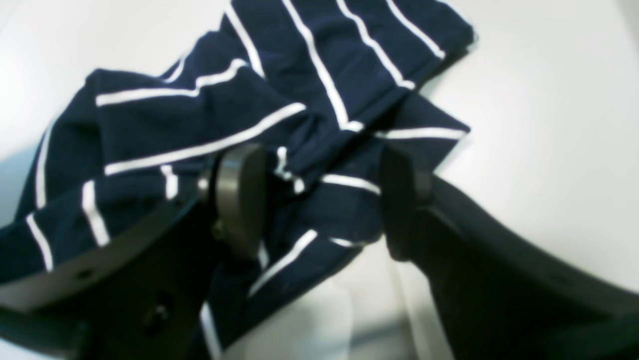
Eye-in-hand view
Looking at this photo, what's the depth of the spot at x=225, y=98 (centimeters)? 12.2 cm
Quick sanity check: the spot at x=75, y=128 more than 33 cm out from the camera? no
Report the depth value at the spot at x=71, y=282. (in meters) 0.049 m
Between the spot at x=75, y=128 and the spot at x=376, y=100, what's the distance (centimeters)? 14.6 cm
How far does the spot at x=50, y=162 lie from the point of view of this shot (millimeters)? 134 mm
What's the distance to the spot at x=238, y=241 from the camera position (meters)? 0.089 m
